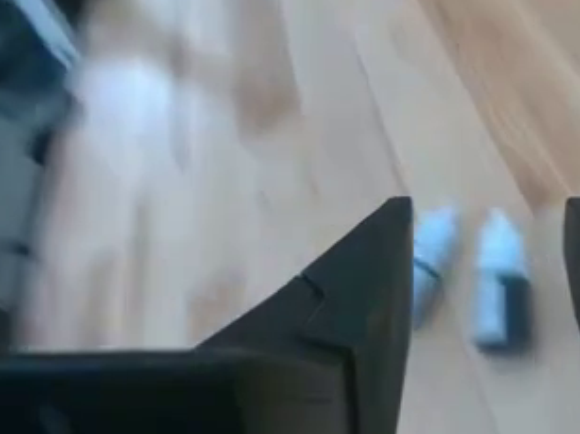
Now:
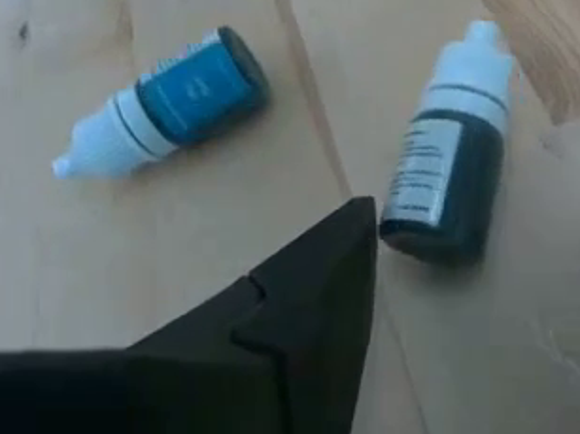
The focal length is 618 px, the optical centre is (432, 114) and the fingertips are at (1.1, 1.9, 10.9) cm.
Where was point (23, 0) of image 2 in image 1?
[259, 177]
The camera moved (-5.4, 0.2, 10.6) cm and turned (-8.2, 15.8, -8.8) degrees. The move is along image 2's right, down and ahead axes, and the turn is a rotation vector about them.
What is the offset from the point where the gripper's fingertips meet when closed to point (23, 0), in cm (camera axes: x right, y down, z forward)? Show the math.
Same point in image 1: (259, 177)
Lens distortion: small
With the camera's turn undone = (259, 177) rotated by (8.2, -15.8, 8.8) degrees = (53, 45)
Parallax in y = 45 - 0 = 45 px
Pixels from centre = 45 - 114 = -69 px
Depth = (focal length * move down - pixels from centre * move ahead) / parallax = (618 * 0.2 - (-69) * 10.6) / 45 = (123.6 - (-731.4)) / 45 = 855 / 45 = 19.0 cm
Right of the camera = (x - centre x) * depth / focal length = (23 - 432) * 19.0 / 618 = -12.6 cm
Down from the camera = (y - centre y) * depth / focal length = (0 - 114) * 19.0 / 618 = -3.5 cm
Offset = (right, down, depth) - fingertips = (-12.6, -3.5, 19.0) - (1.1, 1.9, 10.9) = (-13.7, -5.4, 8.1) cm
Would closing now pinch that exact spot? no
